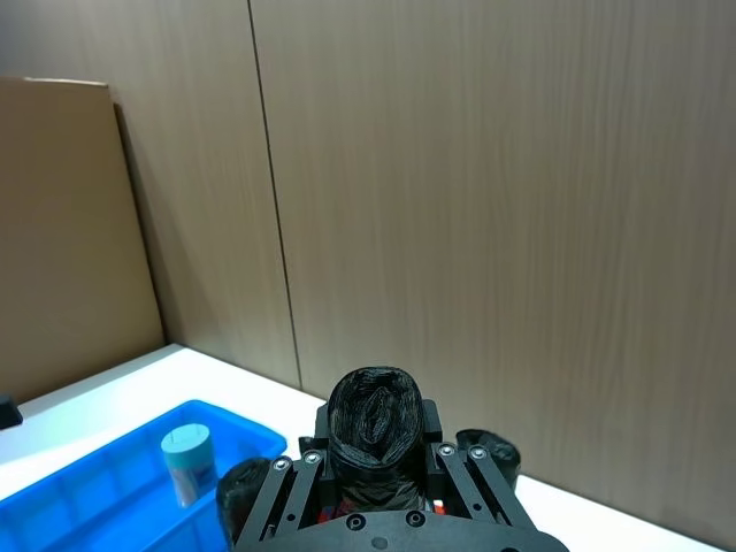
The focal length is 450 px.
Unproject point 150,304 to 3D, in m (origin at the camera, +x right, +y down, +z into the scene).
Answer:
(-0.442, 0.056, 0.921)

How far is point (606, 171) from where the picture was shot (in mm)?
373

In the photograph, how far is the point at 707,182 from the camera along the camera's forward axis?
333 millimetres

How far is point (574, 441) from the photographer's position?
458mm

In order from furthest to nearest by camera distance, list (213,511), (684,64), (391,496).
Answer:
(213,511)
(684,64)
(391,496)

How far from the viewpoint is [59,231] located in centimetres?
77.7

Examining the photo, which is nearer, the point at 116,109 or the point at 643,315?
the point at 643,315

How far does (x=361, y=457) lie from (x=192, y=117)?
2.305ft

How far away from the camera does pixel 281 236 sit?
0.65 metres

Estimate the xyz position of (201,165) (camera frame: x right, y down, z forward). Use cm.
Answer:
(-26.3, -17.9, 72.2)

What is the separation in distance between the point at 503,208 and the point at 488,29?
161 mm

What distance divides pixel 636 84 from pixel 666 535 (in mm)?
402

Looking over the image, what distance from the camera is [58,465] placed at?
1.942ft

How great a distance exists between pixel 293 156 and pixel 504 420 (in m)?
0.42

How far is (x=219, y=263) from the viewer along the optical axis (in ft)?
2.51

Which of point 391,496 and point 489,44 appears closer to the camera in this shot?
point 391,496

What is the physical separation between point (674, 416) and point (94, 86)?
972 millimetres

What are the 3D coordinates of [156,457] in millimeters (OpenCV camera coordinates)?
(-248, 214, 533)

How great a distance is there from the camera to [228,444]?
1.777 ft

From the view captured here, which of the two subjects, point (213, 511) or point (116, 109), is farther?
point (116, 109)

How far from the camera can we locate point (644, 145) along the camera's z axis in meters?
0.35

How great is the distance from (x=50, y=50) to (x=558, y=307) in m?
1.11

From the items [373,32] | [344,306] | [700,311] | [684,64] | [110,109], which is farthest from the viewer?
[110,109]
